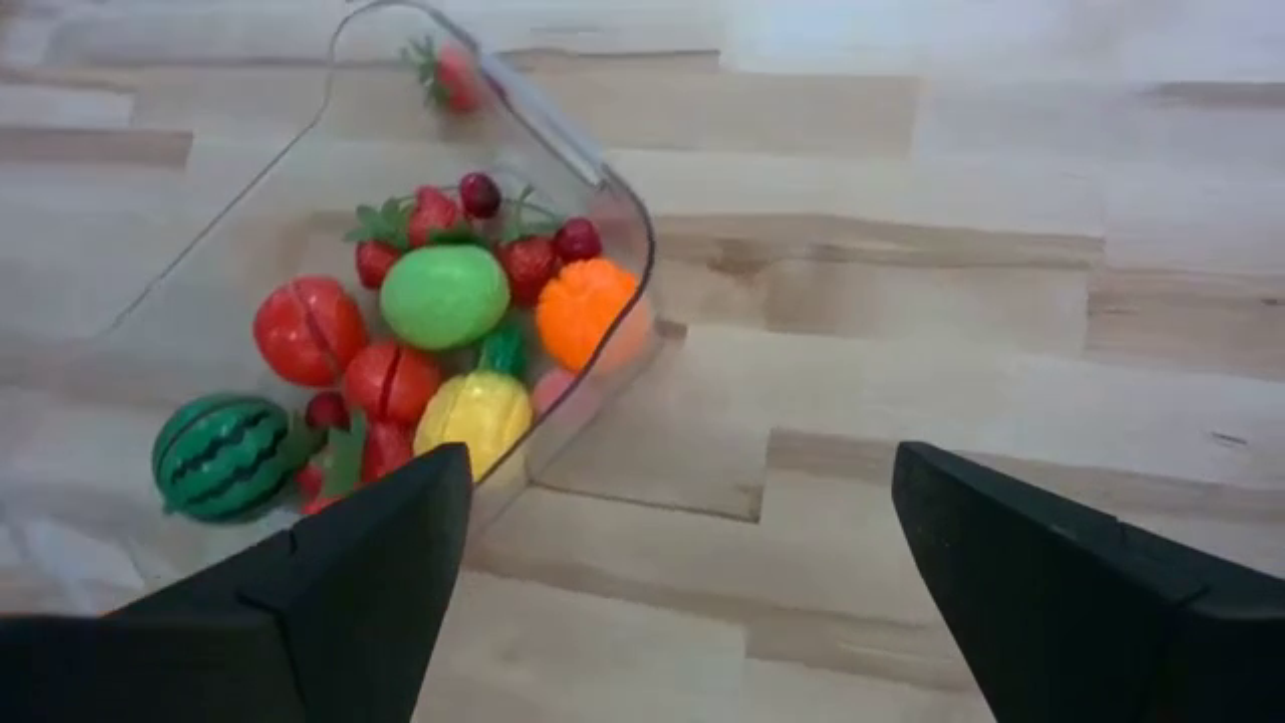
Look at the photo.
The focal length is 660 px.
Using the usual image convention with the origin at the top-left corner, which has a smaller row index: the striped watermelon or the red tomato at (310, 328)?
the red tomato
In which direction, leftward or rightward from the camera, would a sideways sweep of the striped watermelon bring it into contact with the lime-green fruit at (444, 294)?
rightward
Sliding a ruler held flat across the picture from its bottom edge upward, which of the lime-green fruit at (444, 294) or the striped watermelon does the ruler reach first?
the striped watermelon
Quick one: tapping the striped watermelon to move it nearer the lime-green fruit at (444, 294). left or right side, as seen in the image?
left
